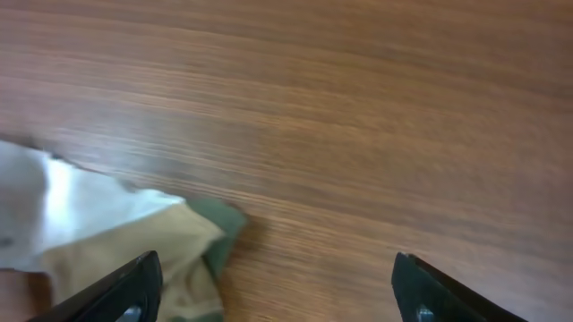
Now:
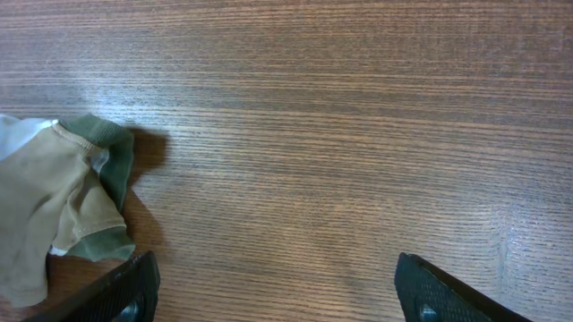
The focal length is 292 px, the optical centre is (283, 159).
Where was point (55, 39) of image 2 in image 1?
[177, 120]
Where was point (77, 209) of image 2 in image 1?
[189, 287]
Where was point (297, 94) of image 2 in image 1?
[390, 208]
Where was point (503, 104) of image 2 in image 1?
[564, 248]
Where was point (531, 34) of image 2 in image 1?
out of view
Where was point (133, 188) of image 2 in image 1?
[229, 269]
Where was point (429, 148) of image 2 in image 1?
[502, 276]
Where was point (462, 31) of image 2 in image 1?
[527, 181]
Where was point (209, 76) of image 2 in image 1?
[314, 179]
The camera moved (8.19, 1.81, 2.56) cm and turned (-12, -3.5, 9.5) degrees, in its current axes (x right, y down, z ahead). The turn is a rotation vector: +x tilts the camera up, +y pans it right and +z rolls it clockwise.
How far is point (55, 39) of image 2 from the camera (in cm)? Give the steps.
Same point in image 1: (177, 120)
Lens distortion: small
With the camera's turn undone = (177, 120) rotated by (12, 3.5, -9.5) degrees = (182, 74)
Disparity in x = 182 - 55 = 127 px
Pixels from centre = 182 - 283 = -101 px
Depth = (focal length · move right - pixels from centre · move ahead) / disparity = (292 · 8.19 - (-101) · 2.56) / 127 = (2391.48 - (-258.56)) / 127 = 2650.04 / 127 = 20.9 cm
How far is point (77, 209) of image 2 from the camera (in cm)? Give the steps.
Same point in image 1: (189, 287)
Lens distortion: small
With the camera's turn undone = (189, 287) rotated by (12, 3.5, -9.5) degrees = (230, 229)
Disparity in x = 230 - 77 = 153 px
Pixels from centre = 230 - 283 = -53 px
Depth = (focal length · move right - pixels from centre · move ahead) / disparity = (292 · 8.19 - (-53) · 2.56) / 153 = (2391.48 - (-135.68)) / 153 = 2527.16 / 153 = 16.5 cm
